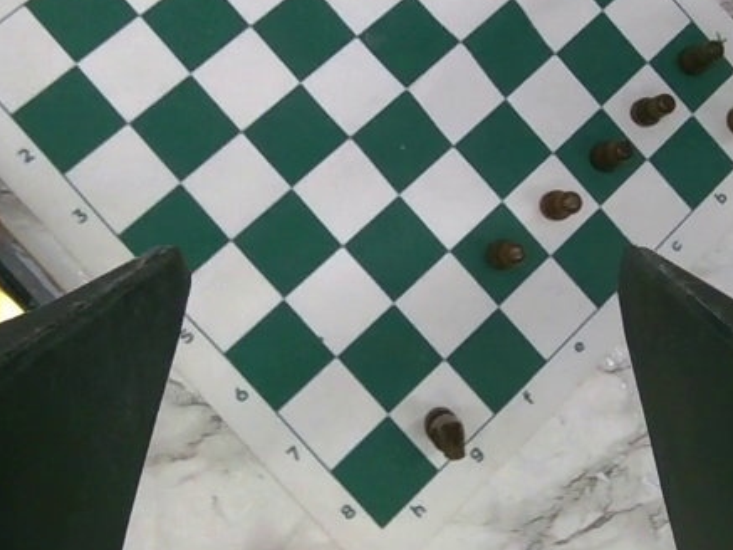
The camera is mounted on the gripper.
L/R of the dark brown pawn at 653,108 w.r.t. gripper ... Right
camera depth of the dark brown pawn at 653,108 ... 0.365 meters
the board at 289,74 left or right of hand ... Left
